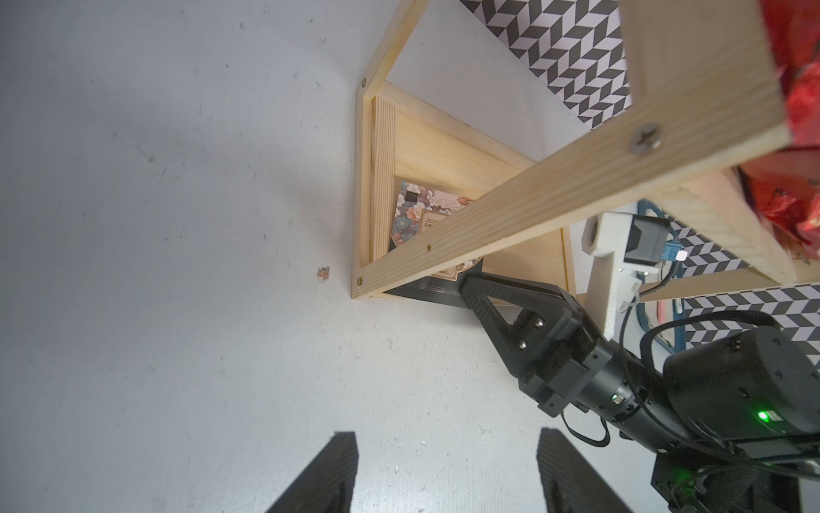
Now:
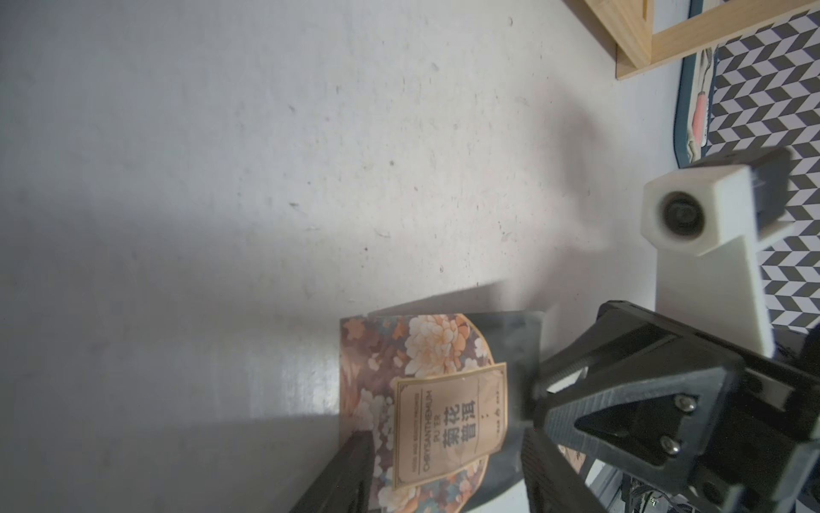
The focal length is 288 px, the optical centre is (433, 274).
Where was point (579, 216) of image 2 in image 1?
[534, 408]
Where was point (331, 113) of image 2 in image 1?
[403, 401]
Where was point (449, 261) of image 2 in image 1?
[447, 449]
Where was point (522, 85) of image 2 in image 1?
[485, 354]
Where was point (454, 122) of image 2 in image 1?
[449, 385]
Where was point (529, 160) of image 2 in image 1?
[492, 388]
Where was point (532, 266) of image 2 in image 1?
[497, 445]
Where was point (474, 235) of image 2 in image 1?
[459, 434]
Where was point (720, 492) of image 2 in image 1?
out of view
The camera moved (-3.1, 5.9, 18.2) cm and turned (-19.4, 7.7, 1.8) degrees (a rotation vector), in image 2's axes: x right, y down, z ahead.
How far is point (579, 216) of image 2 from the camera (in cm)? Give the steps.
In image 1: (534, 408)
Lens distortion: small, but non-square pixels can throw off triangulation
Estimated depth ≈ 20.4 cm
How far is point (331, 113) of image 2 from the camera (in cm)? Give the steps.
In image 1: (403, 401)
Lens distortion: small, but non-square pixels can throw off triangulation
Estimated depth ≈ 8.2 cm
